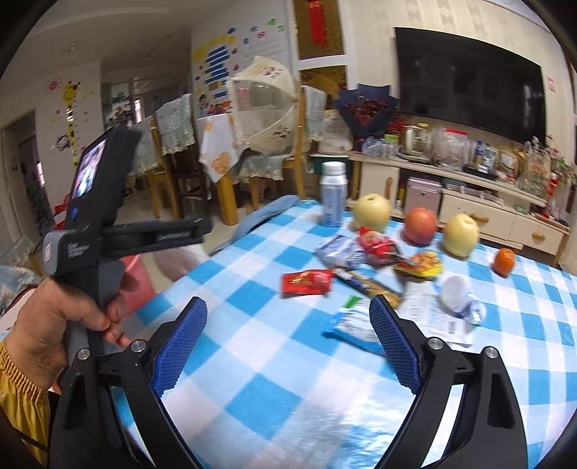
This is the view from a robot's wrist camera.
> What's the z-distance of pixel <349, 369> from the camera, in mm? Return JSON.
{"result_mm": 199}
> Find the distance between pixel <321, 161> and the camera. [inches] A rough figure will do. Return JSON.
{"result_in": 62}
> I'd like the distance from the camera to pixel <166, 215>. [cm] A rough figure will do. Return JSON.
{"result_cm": 188}
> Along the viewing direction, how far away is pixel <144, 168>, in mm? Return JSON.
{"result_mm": 1486}
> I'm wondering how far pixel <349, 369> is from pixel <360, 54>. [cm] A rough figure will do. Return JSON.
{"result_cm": 187}
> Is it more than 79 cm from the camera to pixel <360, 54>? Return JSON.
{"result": true}
